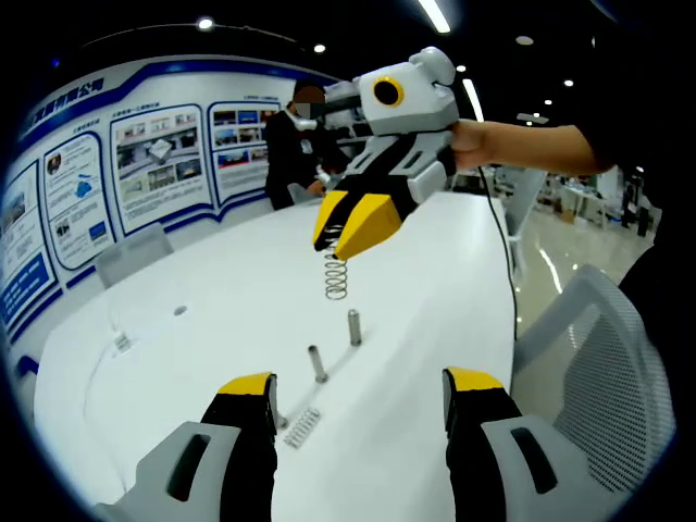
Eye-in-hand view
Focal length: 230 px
I need to know which is nearer the camera, the spot at pixel [330, 322] or the spot at pixel [411, 460].

the spot at pixel [411, 460]

I need to know which is nearer the camera, the spot at pixel [179, 162] or the spot at pixel [221, 265].

the spot at pixel [221, 265]

I need to know which is nearer the camera, the spot at pixel [472, 314] or the spot at pixel [199, 309].

the spot at pixel [472, 314]

Can you tell if the spot at pixel [299, 350] is more than 20 centimetres away from the camera? (Y/N)

Y

I need the actual distance from the spot at pixel [179, 162] to the spot at pixel [299, 350], not the on-screen one. In centimeters, please.

216.5 centimetres

